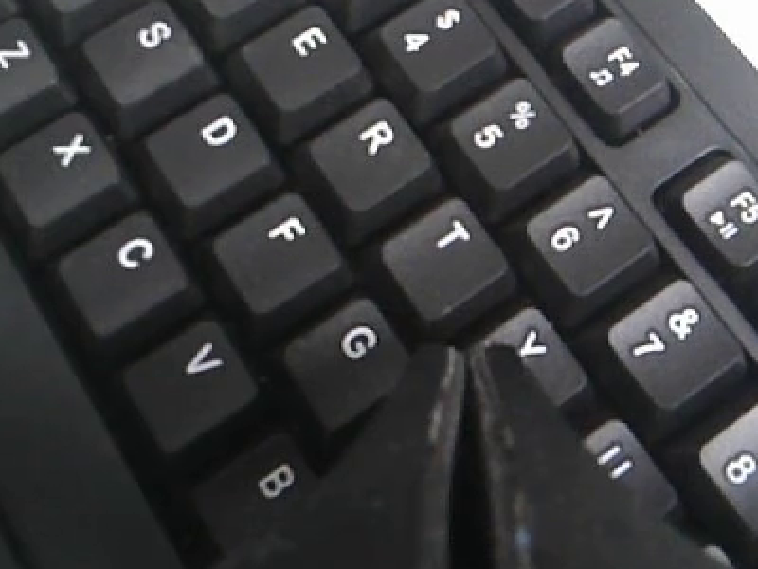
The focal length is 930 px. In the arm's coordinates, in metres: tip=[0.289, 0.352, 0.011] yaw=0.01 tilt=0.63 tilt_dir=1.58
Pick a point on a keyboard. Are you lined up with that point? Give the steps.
Keyboard: pixel (474, 128)
Going straight down, the gripper lands at: (464, 463)
Error right in the image ≈ 0.000 m
Error up in the image ≈ 0.047 m
Image right, in the arm's axes = (cos(yaw), sin(yaw)) = (cos(0.01), sin(0.01)) = (1.000, 0.010)
Image up, in the arm's axes = (-sin(yaw), cos(yaw)) = (-0.010, 1.000)
Move = error right * image right + error up * image up = 0.000 * (1.000, 0.010) + 0.047 * (-0.010, 1.000) = (0.000, 0.047) m
Target = tip + move = (0.289, 0.352) + (0.000, 0.047) = (0.289, 0.399) m
Length of the move = sqrt(0.000^2 + 0.047^2) = 0.047 m
Lined up (within 0.02 m)? 0.047 >= 0.02, so no
